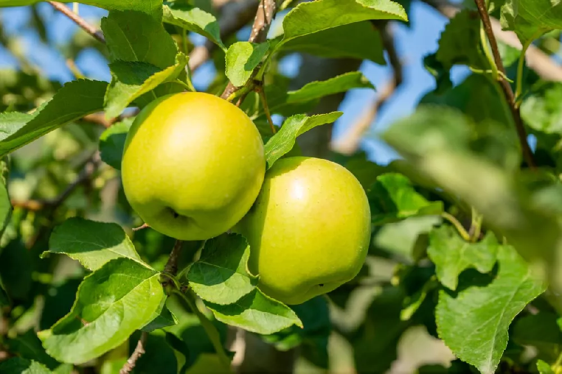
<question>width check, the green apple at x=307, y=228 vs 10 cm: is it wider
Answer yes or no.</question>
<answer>No.</answer>
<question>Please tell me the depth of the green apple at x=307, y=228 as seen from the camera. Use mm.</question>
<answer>About 445 mm.</answer>
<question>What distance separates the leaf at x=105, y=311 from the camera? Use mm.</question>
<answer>About 426 mm.</answer>
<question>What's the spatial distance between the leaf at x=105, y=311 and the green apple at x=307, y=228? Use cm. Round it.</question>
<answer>About 11 cm.</answer>
